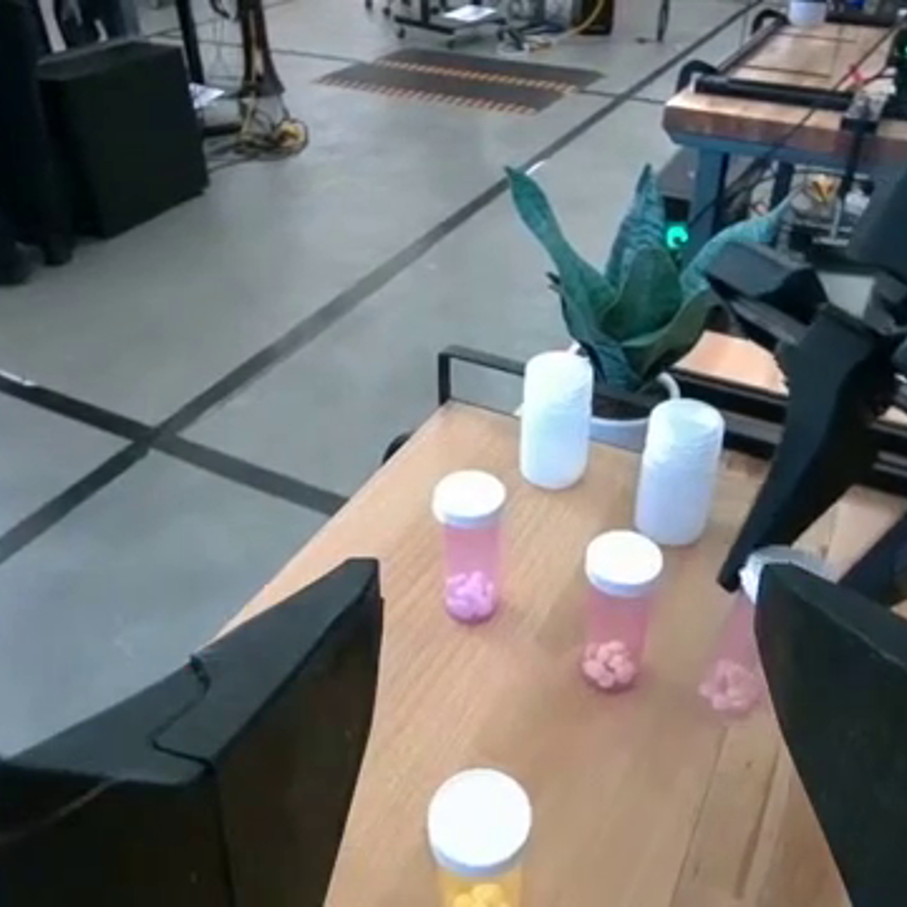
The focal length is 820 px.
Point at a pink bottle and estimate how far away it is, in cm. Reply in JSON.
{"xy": [621, 555], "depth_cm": 28.3}
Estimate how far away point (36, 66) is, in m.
2.678
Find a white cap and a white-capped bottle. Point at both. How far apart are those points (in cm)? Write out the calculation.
White cap: at (482, 815), depth ≈ 20.6 cm
White-capped bottle: at (560, 379), depth ≈ 37.1 cm
Gap in the image plane ≈ 13.0 cm
Depth gap = 37.1 - 20.6 = 16.5 cm
Straight-line distance = sqrt(gap in the image plane^2 + depth gap^2) = sqrt(13.0^2 + 16.5^2) = 21.0 cm
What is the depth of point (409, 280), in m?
2.716
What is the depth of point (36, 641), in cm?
151.9
